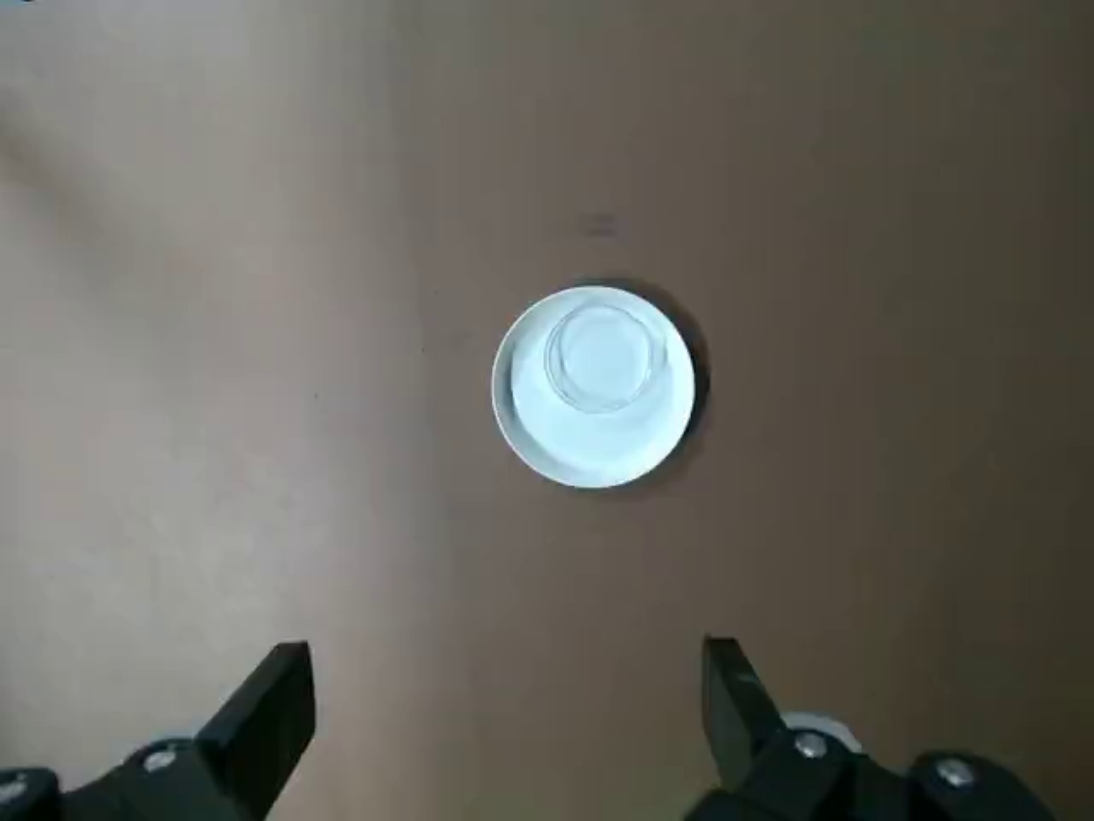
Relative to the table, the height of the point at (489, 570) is 0.0cm.
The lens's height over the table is 62.0cm.
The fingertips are 47.4cm off the table.
